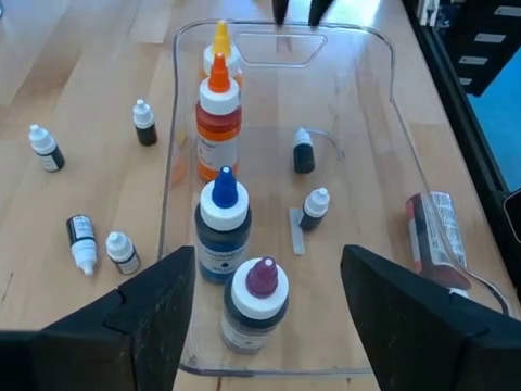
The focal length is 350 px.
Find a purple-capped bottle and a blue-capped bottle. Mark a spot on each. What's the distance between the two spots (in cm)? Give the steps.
Purple-capped bottle: at (256, 293), depth ≈ 16.5 cm
Blue-capped bottle: at (221, 212), depth ≈ 19.2 cm
Gap across the image ≈ 4.1 cm
Depth gap = 19.2 - 16.5 = 2.7 cm
Straight-line distance = √(gap across the image² + depth gap²) = √(4.1² + 2.7²) = 4.9 cm
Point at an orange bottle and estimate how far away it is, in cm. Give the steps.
Position in the image: (217, 110)
Edge pixels: (197, 117), (241, 117)
Span in pixels = 241 - 197 = 44 px
Physical span ≈ 3.3 cm
Depth = focal length · physical span / span in pixels = 350 · 3.3 / 44 = 26.2 cm
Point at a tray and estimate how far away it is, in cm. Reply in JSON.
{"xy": [318, 72], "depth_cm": 42.0}
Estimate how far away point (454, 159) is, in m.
0.353
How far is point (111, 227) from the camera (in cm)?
29.4
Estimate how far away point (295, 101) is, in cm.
38.8
